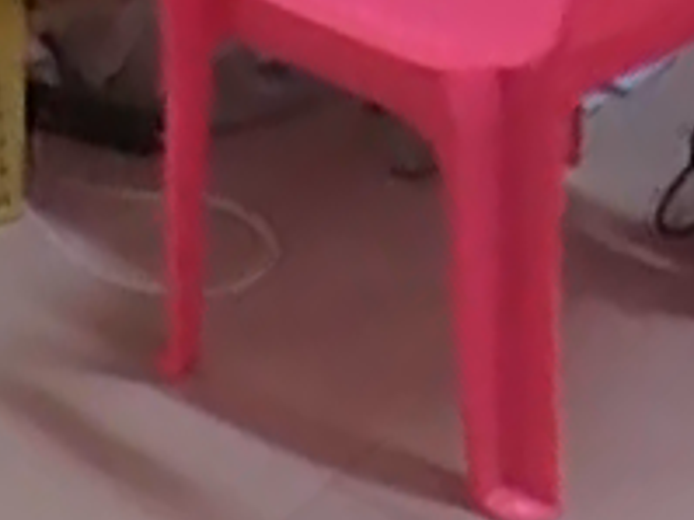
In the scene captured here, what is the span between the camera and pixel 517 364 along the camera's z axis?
51.88 inches

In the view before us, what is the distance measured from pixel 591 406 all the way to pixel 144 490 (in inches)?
15.79

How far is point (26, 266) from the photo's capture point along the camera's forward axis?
5.418ft

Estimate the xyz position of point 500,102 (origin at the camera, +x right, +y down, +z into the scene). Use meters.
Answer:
(0.092, -0.094, 1.239)

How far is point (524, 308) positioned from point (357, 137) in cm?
34.7

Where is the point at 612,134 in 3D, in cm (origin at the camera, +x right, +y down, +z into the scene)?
(22.1, -10.5, 172.3)

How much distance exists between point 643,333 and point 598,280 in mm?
52

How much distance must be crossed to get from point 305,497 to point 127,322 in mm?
302

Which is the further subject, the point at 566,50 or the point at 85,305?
the point at 85,305

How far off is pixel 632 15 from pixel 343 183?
0.427 m

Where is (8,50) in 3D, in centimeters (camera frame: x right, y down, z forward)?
(-26.2, -16.2, 160.5)

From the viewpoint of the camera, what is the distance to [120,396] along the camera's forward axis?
1438 millimetres

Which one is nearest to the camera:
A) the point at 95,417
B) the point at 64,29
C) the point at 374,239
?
the point at 95,417

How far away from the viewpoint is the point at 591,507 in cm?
163.2

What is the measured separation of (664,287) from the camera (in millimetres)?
1536

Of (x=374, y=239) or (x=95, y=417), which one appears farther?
(x=374, y=239)

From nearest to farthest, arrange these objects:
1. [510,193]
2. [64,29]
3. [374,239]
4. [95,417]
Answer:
[510,193], [95,417], [374,239], [64,29]

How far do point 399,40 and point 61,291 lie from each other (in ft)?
1.270

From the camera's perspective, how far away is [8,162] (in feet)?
5.293

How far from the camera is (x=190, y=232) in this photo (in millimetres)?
1426

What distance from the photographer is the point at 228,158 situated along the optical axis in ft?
5.435

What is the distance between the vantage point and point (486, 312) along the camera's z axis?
4.290 ft

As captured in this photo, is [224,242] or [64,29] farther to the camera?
[64,29]
